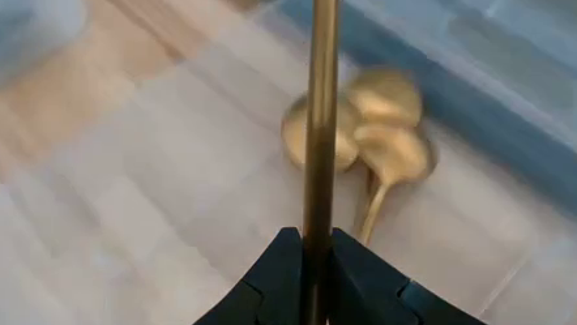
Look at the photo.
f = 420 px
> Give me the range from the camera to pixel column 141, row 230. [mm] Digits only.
198
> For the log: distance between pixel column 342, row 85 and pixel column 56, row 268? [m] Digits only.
0.168
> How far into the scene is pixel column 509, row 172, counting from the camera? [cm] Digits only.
20.7
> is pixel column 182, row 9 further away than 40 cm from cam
No
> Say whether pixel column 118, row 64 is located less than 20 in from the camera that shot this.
Yes
